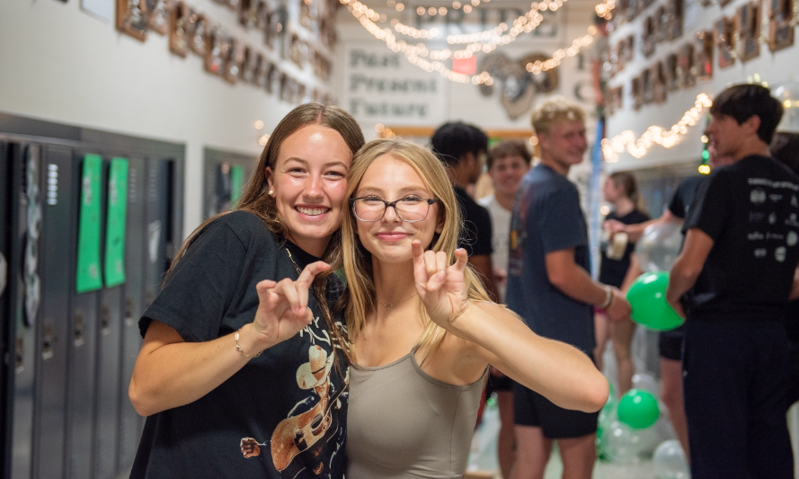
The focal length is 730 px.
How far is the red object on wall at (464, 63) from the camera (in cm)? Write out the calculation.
Opposite edges: (451, 65), (476, 65)
Actual size ~ 36.8 cm
Size in the image = 476 - 451 = 25 px
Distance from the camera = focal length * actual size / size in the image = 730 * 36.8 / 25 = 1074.6 cm
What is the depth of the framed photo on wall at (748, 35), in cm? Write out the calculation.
Opposite edges: (748, 2), (748, 60)
Actual size ~ 35.0 cm
Size in the image = 60 - 2 = 58 px
Distance from the camera = focal length * actual size / size in the image = 730 * 35.0 / 58 = 440.5 cm
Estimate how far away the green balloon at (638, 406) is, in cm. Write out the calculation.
Opposite edges: (617, 410), (659, 410)
Actual size ~ 23.3 cm
Size in the image = 659 - 617 = 42 px
Distance from the camera = focal length * actual size / size in the image = 730 * 23.3 / 42 = 405.0 cm
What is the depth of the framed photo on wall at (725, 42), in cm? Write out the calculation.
Opposite edges: (723, 17), (725, 67)
Actual size ~ 33.8 cm
Size in the image = sqrt((725 - 723)**2 + (67 - 17)**2) = 50 px
Distance from the camera = focal length * actual size / size in the image = 730 * 33.8 / 50 = 493.5 cm
